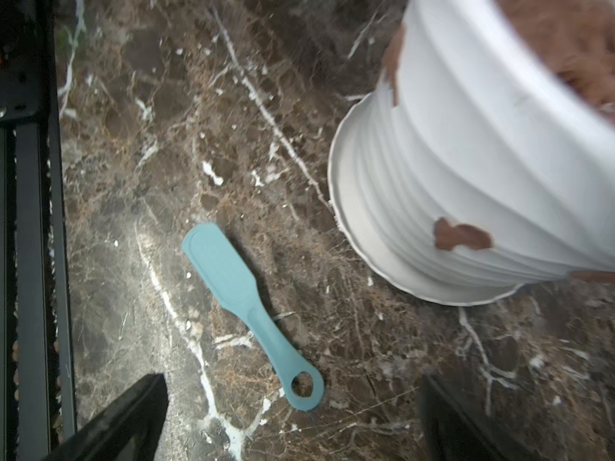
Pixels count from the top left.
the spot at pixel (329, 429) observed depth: 20 cm
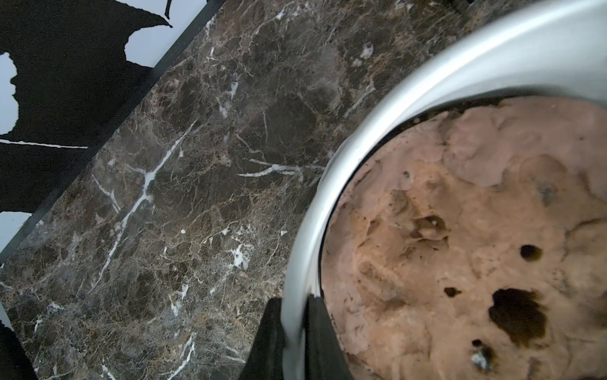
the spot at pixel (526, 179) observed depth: 10 cm
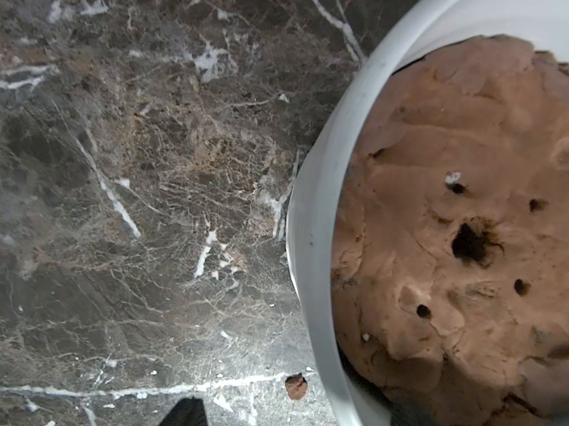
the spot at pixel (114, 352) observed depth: 27 cm
